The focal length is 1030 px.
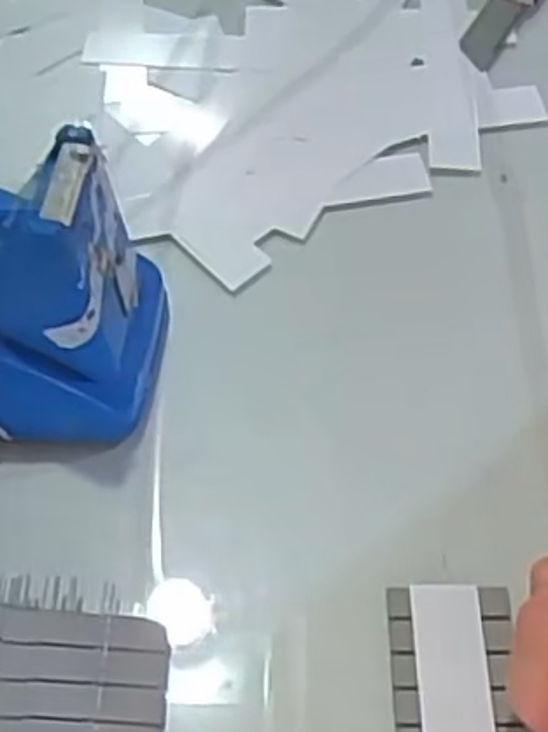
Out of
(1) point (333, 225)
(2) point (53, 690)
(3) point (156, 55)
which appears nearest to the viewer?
(2) point (53, 690)

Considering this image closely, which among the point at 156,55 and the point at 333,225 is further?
the point at 156,55

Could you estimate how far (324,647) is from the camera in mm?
331

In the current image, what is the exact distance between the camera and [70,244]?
0.961 feet

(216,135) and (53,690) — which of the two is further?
(216,135)

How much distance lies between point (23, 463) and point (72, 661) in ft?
0.246

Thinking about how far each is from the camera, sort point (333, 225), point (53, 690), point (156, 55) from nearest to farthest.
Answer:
point (53, 690), point (333, 225), point (156, 55)

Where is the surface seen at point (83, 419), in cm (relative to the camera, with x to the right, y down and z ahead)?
(-6.6, 1.8, 35.4)

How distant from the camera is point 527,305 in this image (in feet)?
1.347

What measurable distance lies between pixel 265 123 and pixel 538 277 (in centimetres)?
13.2

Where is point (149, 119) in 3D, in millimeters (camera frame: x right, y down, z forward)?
(-55, -108, 443)

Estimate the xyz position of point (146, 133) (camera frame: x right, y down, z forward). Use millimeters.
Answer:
(-56, -101, 439)

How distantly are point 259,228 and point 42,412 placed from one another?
11.9 centimetres

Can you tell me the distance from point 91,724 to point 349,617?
8.6 centimetres

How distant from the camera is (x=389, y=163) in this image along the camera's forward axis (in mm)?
431

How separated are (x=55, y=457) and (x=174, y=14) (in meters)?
0.235

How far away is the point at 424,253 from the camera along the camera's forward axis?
41.7 centimetres

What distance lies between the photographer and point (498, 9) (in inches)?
18.74

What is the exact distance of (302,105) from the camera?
44.2 centimetres

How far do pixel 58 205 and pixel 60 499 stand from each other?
116mm

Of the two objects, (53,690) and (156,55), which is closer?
(53,690)

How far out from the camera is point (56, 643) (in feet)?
1.049

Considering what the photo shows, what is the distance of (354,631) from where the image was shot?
333mm
